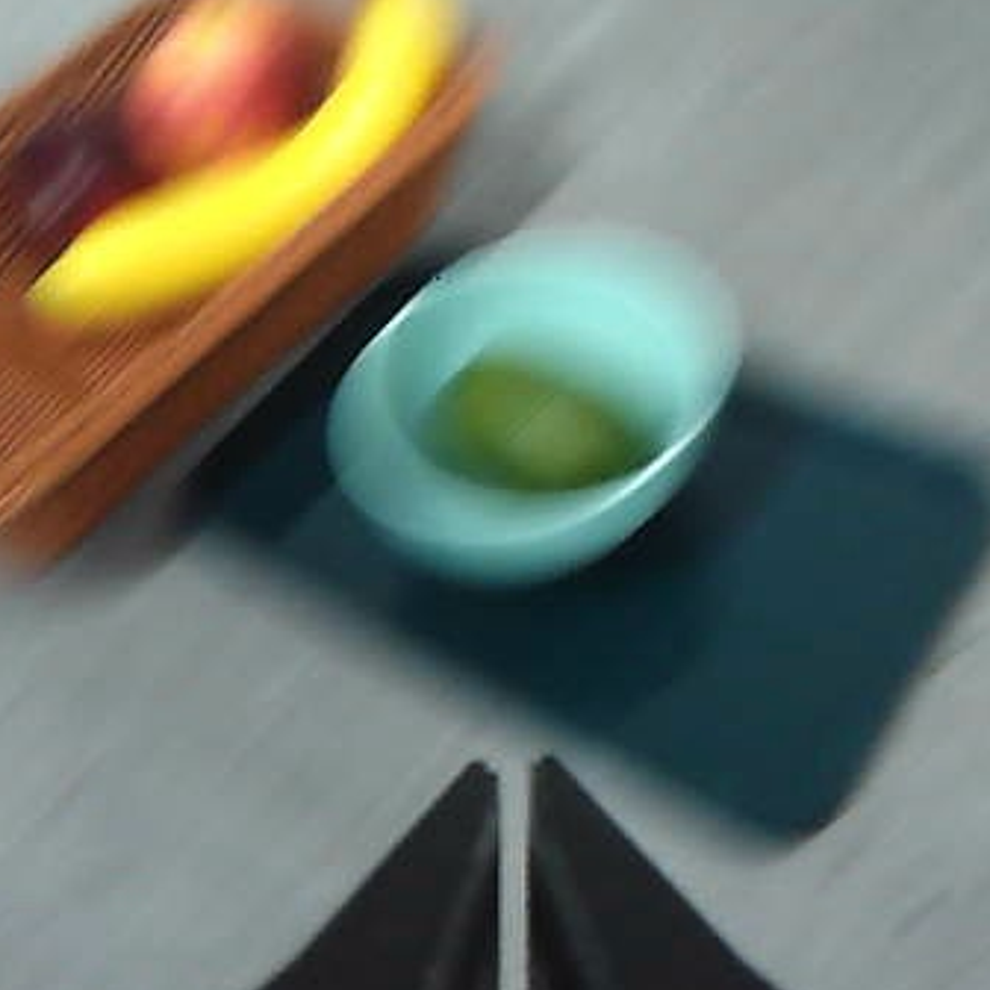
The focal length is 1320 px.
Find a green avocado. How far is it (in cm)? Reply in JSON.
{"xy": [514, 428], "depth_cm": 43.4}
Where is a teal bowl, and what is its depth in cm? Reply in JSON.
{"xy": [617, 310], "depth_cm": 46.9}
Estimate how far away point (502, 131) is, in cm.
63.7
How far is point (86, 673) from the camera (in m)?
0.458
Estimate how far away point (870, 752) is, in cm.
39.9
